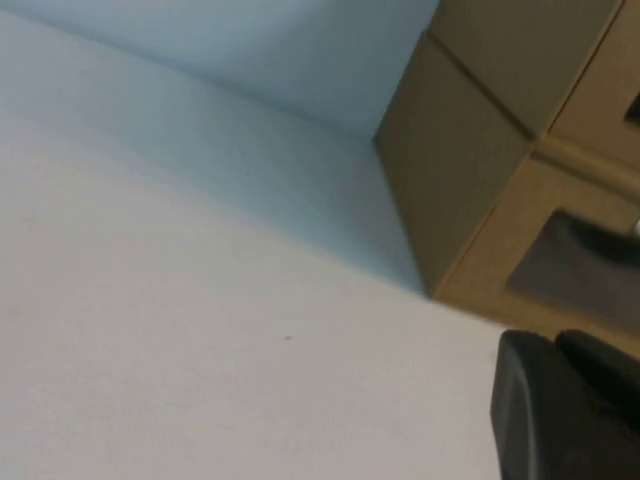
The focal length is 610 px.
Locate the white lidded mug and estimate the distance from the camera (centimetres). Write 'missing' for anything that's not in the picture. missing
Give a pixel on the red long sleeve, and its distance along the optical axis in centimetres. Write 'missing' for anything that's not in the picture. missing
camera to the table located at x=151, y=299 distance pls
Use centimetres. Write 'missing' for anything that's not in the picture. 33.0 cm
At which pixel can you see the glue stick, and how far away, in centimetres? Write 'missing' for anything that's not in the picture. missing
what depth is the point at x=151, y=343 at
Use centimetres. 30.3 cm
